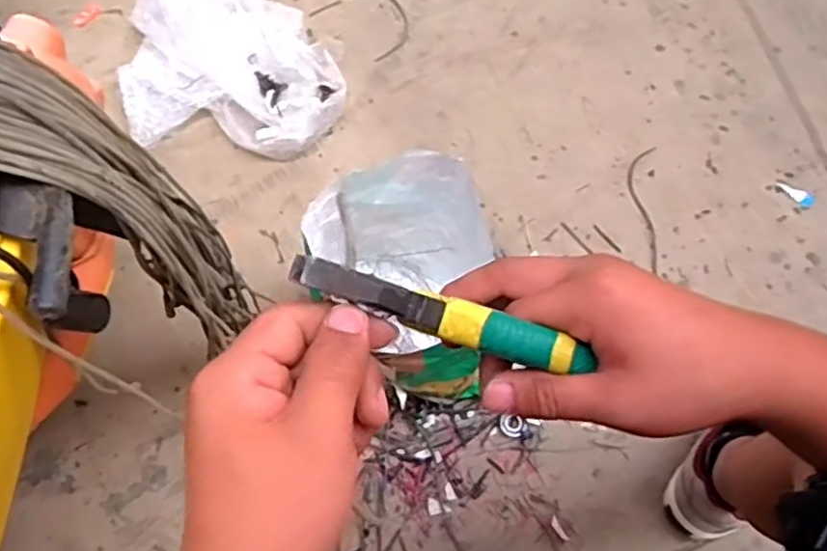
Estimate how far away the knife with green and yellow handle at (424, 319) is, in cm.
29.0
